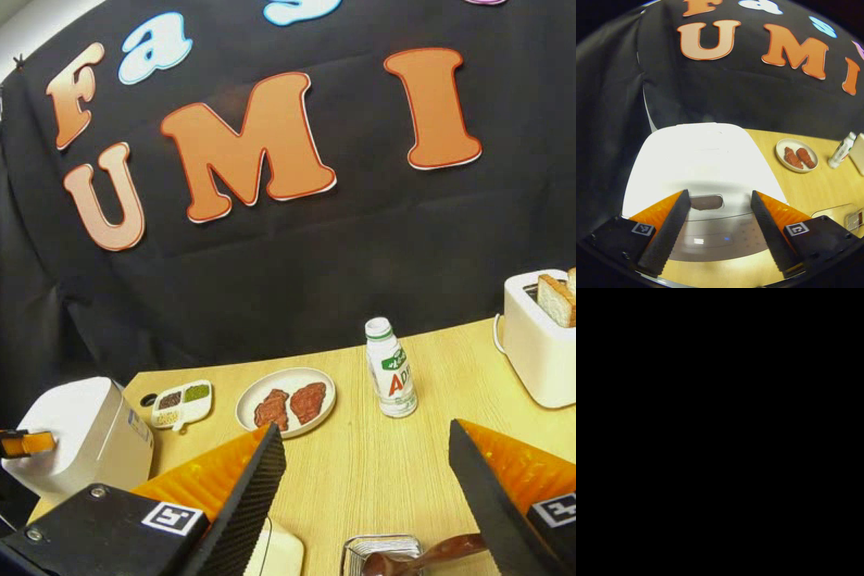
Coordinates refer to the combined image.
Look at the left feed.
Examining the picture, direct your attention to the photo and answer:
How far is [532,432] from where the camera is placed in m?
0.344

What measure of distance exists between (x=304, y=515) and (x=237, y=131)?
2.738ft

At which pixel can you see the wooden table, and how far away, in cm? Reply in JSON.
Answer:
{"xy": [377, 484], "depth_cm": 37.7}

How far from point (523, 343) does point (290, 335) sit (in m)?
0.627

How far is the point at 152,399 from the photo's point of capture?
0.826 meters

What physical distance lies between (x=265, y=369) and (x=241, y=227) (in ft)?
1.269

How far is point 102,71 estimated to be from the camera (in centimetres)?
71.9

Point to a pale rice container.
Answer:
(280, 563)

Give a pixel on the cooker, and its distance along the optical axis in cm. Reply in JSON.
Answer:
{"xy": [89, 430], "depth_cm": 43.6}

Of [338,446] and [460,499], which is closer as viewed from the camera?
[460,499]

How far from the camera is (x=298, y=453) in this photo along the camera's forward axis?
49.0 cm

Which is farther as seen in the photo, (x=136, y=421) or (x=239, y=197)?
(x=239, y=197)

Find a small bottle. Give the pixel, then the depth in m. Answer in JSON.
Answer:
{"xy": [390, 366], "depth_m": 0.452}

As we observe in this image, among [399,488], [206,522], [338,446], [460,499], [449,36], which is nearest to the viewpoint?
[206,522]

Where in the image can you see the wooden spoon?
(421, 561)

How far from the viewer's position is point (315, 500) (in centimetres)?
38.7

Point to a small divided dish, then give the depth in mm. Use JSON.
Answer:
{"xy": [178, 404], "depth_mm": 740}

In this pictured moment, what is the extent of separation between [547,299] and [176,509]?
50.8 centimetres

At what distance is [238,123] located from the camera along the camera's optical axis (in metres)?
0.720

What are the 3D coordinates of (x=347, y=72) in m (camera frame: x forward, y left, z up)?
(0.622, -0.105, 0.533)

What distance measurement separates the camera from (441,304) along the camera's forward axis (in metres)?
0.824

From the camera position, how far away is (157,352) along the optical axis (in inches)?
45.64

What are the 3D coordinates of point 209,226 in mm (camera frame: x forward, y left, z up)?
(857, 199, 171)
